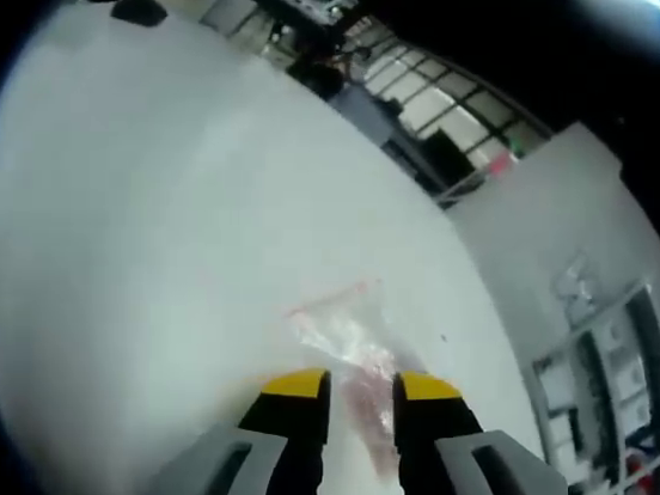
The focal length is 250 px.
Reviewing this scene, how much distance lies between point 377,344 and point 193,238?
0.14m

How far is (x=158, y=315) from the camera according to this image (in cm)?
8.2

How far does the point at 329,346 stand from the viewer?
0.14 metres

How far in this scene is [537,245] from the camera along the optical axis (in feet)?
6.07

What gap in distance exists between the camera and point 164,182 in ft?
0.38

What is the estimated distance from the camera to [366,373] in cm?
14.5

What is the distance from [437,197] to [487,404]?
97.28 inches

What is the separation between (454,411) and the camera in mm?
68

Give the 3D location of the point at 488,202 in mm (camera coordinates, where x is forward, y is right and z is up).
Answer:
(2263, 1655, 492)

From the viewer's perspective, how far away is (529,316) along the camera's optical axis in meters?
0.83

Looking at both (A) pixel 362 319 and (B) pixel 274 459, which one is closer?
(B) pixel 274 459

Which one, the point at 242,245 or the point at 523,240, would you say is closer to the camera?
the point at 242,245

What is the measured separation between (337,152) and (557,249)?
253.5 centimetres

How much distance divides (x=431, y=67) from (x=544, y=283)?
439.7 centimetres

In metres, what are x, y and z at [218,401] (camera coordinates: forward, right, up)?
(0.079, -0.046, -0.059)

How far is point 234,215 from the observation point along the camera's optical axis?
143 millimetres

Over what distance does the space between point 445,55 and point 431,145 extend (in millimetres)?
2776

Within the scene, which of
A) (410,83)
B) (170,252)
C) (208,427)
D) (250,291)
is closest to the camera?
(208,427)

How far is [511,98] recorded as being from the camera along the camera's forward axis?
8.388ft

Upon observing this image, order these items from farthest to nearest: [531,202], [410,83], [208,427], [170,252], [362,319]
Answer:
[410,83] → [531,202] → [362,319] → [170,252] → [208,427]

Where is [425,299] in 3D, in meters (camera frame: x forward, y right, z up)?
(0.284, 0.113, -0.062)

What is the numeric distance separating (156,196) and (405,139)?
214.7 cm
